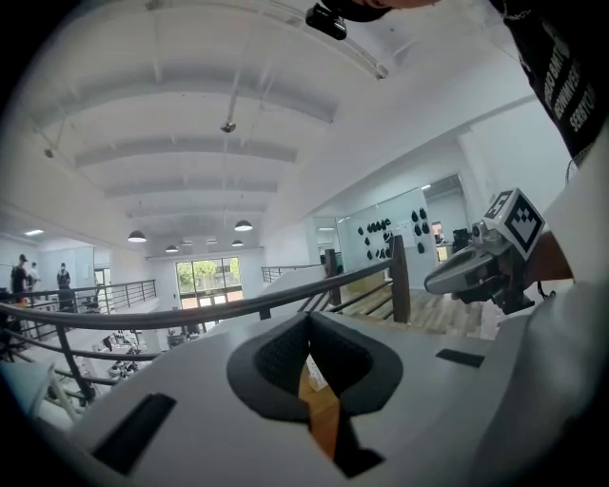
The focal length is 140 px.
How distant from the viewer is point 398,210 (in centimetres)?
321.0

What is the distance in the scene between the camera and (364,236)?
4.156 meters

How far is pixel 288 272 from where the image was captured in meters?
2.431

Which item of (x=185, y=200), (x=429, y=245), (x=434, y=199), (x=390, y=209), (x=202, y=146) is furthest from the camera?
(x=434, y=199)

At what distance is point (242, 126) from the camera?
2.176 metres

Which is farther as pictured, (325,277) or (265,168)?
(265,168)

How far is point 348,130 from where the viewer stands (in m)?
1.964

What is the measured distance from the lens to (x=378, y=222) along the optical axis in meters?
3.741

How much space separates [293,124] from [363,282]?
13.851ft

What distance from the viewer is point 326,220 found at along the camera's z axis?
4597mm

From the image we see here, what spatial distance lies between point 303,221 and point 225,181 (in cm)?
264.9

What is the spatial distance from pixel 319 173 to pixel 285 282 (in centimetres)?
219.9

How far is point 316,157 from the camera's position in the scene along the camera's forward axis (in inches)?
108.30

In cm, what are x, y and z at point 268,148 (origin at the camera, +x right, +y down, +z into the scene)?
(-88.8, -222.7, 301.7)

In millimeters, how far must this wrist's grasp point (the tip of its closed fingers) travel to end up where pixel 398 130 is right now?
2196

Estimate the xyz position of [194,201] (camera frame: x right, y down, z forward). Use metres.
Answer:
(-3.850, -1.422, 4.144)

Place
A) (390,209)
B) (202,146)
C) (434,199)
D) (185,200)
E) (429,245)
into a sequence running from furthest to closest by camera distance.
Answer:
(434,199), (185,200), (390,209), (429,245), (202,146)

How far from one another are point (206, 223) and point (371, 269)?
6.341 m

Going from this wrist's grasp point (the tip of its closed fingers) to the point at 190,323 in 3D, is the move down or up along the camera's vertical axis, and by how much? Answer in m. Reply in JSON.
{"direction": "down", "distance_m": 0.345}

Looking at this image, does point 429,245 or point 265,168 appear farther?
point 265,168

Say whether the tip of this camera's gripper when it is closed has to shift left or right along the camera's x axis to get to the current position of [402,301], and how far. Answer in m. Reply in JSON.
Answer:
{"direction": "right", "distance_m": 1.142}

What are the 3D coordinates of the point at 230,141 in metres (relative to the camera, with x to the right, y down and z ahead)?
(-1.610, -2.163, 2.495)

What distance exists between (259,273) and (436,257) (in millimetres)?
6449

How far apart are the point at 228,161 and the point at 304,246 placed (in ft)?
9.659

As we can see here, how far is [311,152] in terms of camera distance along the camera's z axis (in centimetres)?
286.5

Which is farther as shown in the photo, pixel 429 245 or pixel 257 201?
pixel 257 201

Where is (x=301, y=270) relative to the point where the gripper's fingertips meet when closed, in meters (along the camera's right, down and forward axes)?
(-0.098, 0.460, 2.449)
